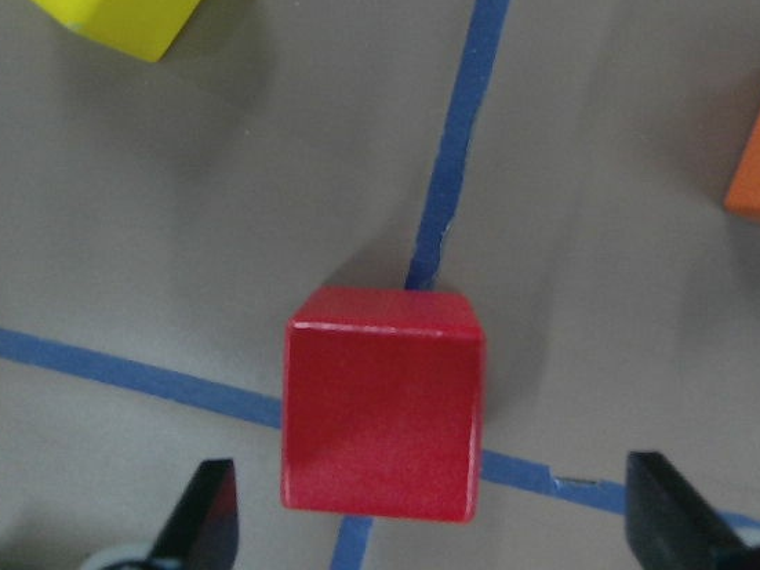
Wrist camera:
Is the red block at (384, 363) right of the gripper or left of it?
left
